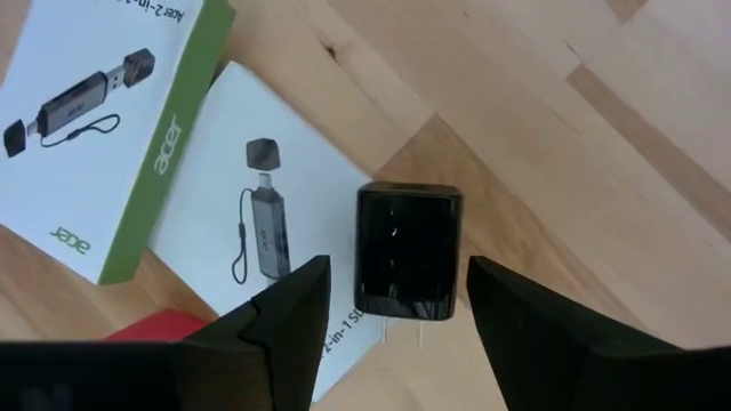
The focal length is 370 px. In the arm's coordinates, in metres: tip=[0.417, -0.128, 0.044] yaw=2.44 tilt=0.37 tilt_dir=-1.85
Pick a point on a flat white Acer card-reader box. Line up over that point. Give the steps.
Flat white Acer card-reader box: pixel (267, 217)
Going straight down, the gripper lands at: (402, 273)
Gap right in the image ≈ -0.054 m
Gap up in the image ≈ 0.016 m
Image right, in the arm's axes = (cos(yaw), sin(yaw)) = (cos(2.44), sin(2.44)) = (-0.764, 0.645)
Image up, in the arm's axes = (-sin(yaw), cos(yaw)) = (-0.645, -0.764)
Move = gap right × image right + gap up × image up = -0.054 × (-0.764, 0.645) + 0.016 × (-0.645, -0.764) = (0.031, -0.047) m
Target = tip + move = (0.417, -0.128) + (0.031, -0.047) = (0.448, -0.175) m
Length of the move = √(0.031² + (-0.047)²) = 0.056 m
Lined up already (within 0.02 m)? 0.056 ≥ 0.02, so no
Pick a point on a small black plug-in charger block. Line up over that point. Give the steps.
Small black plug-in charger block: pixel (409, 252)
Going straight down, the gripper lands at: (402, 273)
Gap right in the image ≈ 0.002 m
Gap up in the image ≈ 0.007 m
Image right, in the arm's axes = (cos(yaw), sin(yaw)) = (cos(2.44), sin(2.44)) = (-0.764, 0.645)
Image up, in the arm's axes = (-sin(yaw), cos(yaw)) = (-0.645, -0.764)
Move = gap right × image right + gap up × image up = 0.002 × (-0.764, 0.645) + 0.007 × (-0.645, -0.764) = (-0.006, -0.004) m
Target = tip + move = (0.417, -0.128) + (-0.006, -0.004) = (0.411, -0.132) m
Length of the move = √((-0.006)² + (-0.004)²) = 0.007 m
Lined up already (within 0.02 m)? 0.007 < 0.02, so yes
